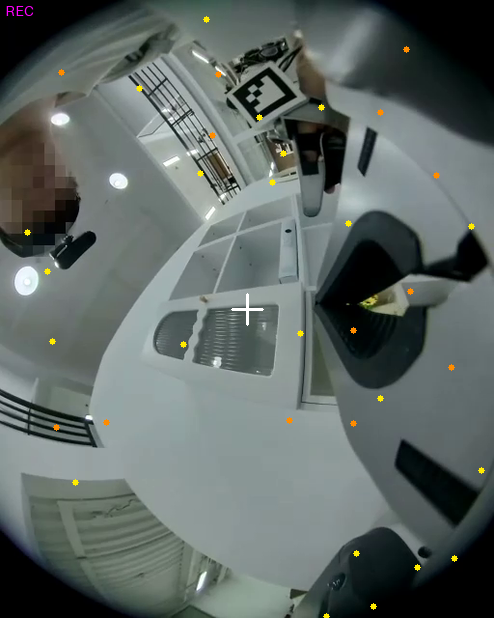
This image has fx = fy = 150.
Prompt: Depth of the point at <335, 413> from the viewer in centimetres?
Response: The depth is 38.5 cm.

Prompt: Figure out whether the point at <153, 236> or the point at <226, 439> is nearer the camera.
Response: The point at <226, 439> is nearer.

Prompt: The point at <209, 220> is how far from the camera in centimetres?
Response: It's roughly 195.8 cm from the lens.

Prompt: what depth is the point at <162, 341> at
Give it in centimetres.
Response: Maybe 53.4 cm.

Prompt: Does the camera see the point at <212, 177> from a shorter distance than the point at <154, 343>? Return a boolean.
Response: false

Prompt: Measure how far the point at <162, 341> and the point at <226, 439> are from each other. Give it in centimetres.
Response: Just about 49.1 cm.

